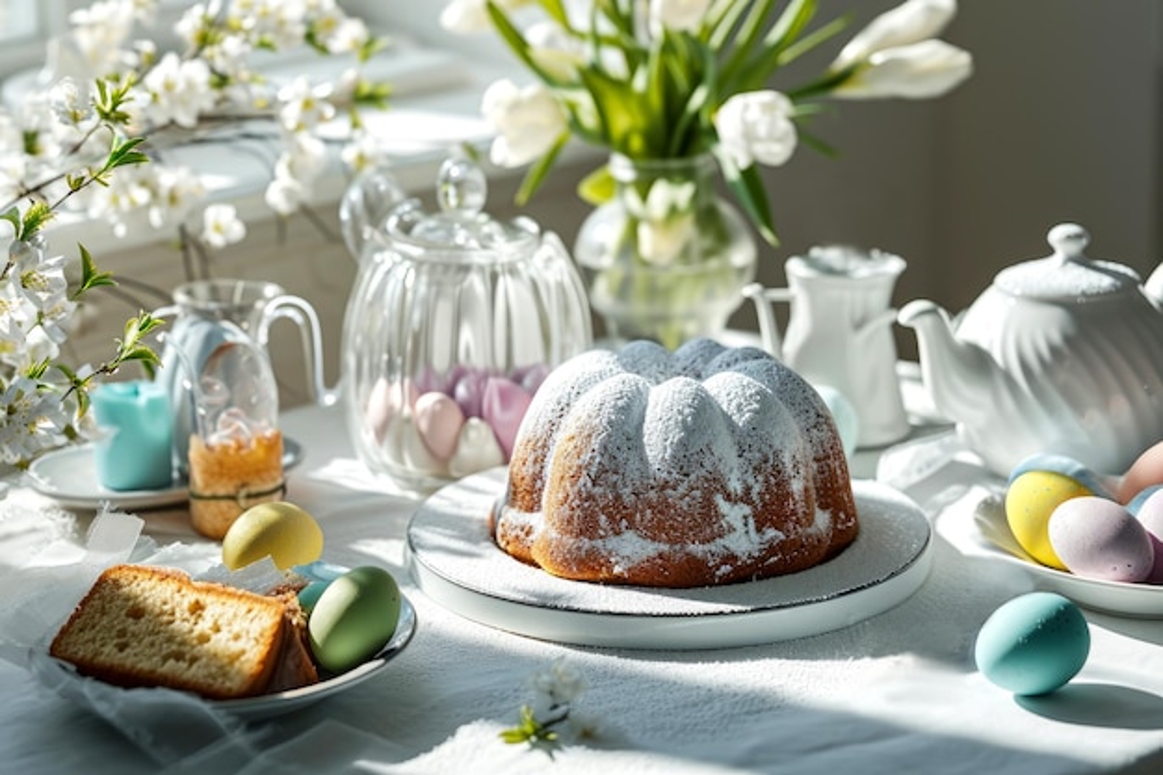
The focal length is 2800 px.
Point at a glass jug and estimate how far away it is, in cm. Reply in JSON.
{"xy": [452, 331], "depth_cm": 183.7}
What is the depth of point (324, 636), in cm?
147.3
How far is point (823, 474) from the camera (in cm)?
162.7
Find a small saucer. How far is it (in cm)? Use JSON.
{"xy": [91, 493], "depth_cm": 177.7}
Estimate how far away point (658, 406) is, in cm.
159.5
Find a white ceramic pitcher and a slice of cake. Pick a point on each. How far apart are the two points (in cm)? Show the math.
White ceramic pitcher: at (842, 331), depth ≈ 188.1 cm
Slice of cake: at (184, 636), depth ≈ 147.7 cm
Difference in the image plane ≈ 42.0 cm
Depth difference = 188.1 - 147.7 = 40.4 cm
Distance = √(difference in the image plane² + depth difference²) = √(42.0² + 40.4²) = 58.3 cm
